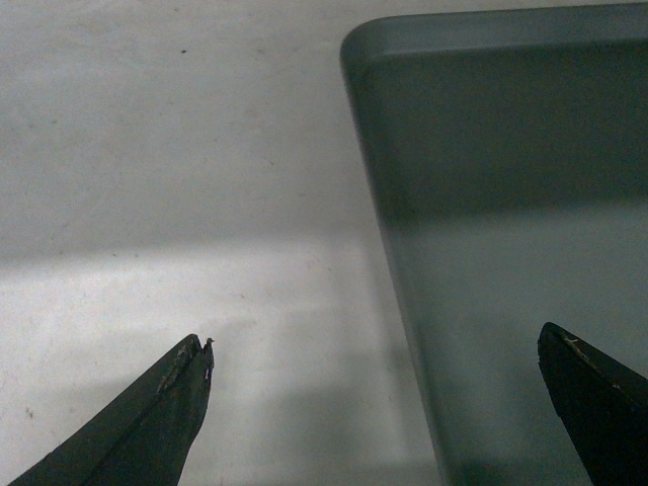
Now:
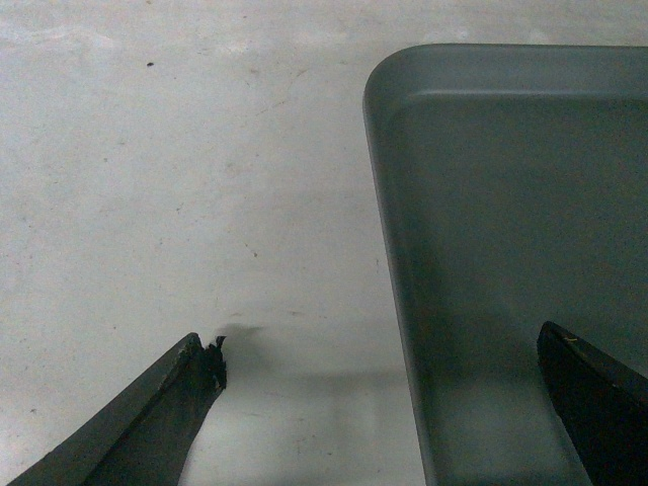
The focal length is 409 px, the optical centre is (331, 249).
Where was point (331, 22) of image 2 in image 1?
[316, 13]
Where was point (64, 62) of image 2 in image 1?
[121, 55]
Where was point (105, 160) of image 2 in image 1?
[160, 114]
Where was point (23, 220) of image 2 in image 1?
[111, 153]
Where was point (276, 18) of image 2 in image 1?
[274, 13]
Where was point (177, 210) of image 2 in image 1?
[214, 141]
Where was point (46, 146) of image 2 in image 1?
[118, 108]
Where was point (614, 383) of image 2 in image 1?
on the gripper
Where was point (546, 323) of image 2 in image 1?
on the gripper
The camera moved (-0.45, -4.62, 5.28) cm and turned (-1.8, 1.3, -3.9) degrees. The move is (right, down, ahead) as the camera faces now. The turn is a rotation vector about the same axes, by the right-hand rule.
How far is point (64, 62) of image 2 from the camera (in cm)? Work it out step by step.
Match in image 1: (121, 55)
Lens distortion: small
Corrected for the turn = (121, 55) rotated by (1.8, -1.3, 3.9) degrees = (120, 22)
Disparity in x = 120 - 64 = 56 px
Pixels from centre = 120 - 331 = -211 px
Depth = (focal length * move right - pixels from centre * move ahead) / disparity = (409 * (-0.45) - (-211) * 5.28) / 56 = (-184.05 - (-1114.08)) / 56 = 930.03 / 56 = 16.6 cm
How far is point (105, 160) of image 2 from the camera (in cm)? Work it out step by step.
Match in image 1: (160, 114)
Lens distortion: small
Corrected for the turn = (160, 114) rotated by (1.8, -1.3, 3.9) degrees = (157, 86)
Disparity in y = 86 - 160 = -74 px
Pixels from centre = 86 - 249 = -163 px
Depth = (focal length * move down - pixels from centre * move ahead) / disparity = (409 * (-4.62) - (-163) * 5.28) / (-74) = (-1889.58 - (-860.64)) / (-74) = -1028.94 / (-74) = 13.9 cm
